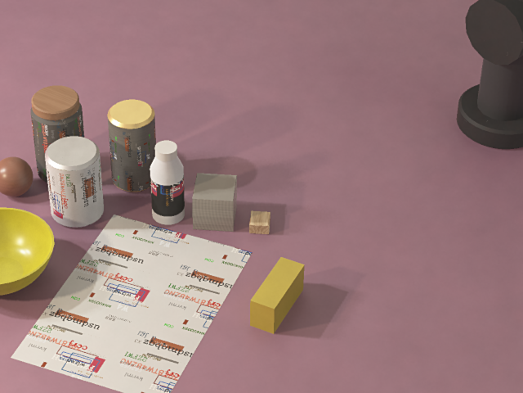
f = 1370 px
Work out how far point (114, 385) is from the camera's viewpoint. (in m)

1.69 metres from the camera.

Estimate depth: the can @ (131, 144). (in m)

I'd say 1.92 metres.

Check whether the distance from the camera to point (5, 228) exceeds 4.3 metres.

No.

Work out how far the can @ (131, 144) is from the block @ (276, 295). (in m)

Roughly 0.33 metres in a straight line.

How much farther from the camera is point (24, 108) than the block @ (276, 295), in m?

About 0.37 metres.

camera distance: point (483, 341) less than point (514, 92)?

Yes.

